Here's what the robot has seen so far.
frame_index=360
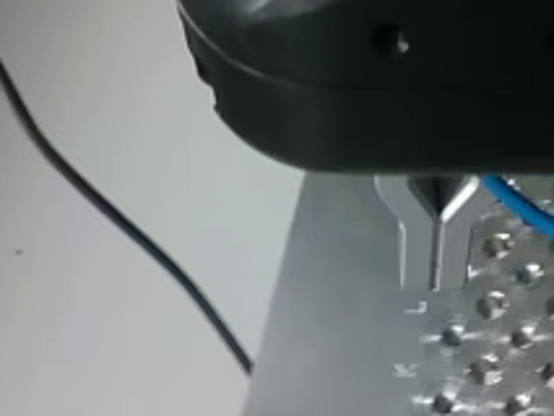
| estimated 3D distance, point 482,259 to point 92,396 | 90.8 cm. |
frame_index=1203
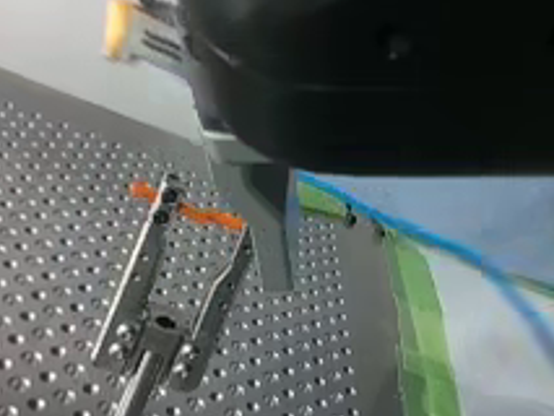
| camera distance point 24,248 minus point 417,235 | -26.0 cm. |
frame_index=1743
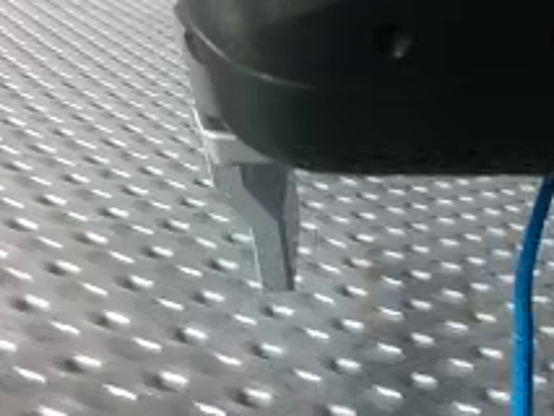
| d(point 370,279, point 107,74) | 21.5 cm. |
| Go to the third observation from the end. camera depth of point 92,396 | 105.9 cm. |
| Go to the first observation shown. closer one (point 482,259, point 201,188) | Point 482,259. |
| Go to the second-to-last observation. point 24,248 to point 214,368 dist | 13.0 cm. |
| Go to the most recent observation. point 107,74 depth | 40.9 cm. |
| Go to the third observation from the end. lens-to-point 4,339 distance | 119.1 cm. |
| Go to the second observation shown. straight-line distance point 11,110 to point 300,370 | 30.9 cm. |
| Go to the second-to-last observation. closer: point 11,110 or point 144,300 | Point 144,300. |
